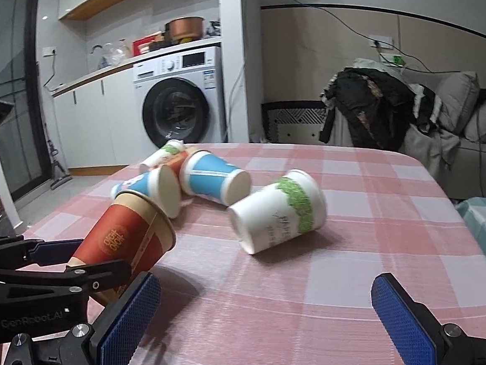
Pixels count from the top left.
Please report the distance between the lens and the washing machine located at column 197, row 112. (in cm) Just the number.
141.2
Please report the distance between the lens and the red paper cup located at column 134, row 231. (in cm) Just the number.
17.4
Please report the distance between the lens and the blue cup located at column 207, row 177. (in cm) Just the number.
33.5
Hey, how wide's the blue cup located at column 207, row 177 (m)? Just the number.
0.058
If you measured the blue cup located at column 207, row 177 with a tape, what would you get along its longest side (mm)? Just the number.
104
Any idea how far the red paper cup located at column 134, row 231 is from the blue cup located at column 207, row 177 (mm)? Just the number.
172
